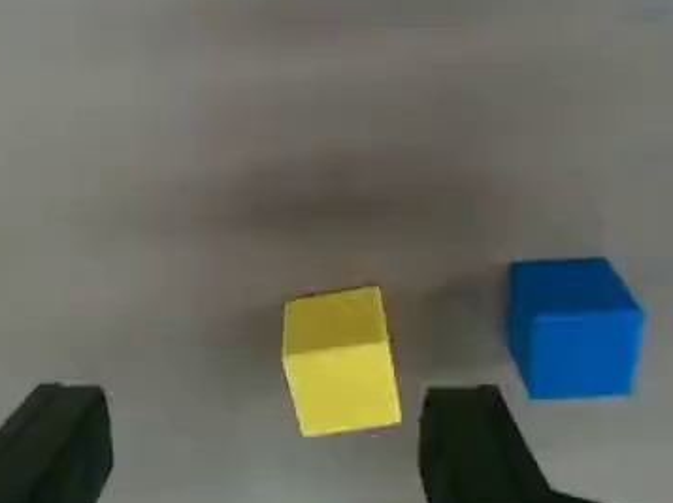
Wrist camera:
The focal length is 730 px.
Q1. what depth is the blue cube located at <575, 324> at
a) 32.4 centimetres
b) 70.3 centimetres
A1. a)

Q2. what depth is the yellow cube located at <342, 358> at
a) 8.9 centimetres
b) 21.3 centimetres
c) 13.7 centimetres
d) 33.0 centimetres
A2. d)

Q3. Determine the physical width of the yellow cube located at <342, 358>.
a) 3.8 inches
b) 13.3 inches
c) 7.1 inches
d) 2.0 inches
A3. d)

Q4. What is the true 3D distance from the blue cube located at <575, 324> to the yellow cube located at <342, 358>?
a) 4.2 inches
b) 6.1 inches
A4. a)

